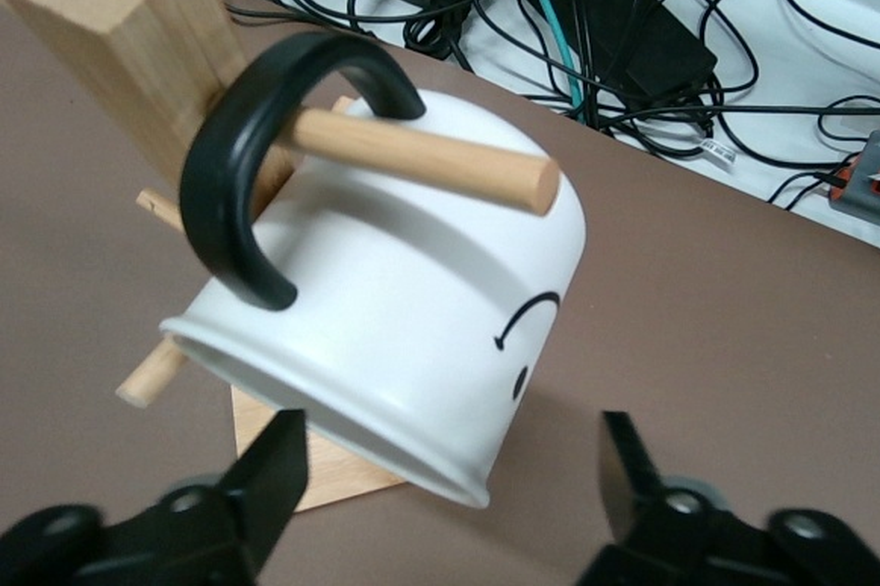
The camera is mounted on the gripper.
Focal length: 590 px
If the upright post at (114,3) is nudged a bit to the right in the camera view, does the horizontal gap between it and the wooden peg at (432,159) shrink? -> yes
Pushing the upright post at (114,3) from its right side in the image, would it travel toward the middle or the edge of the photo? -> the edge
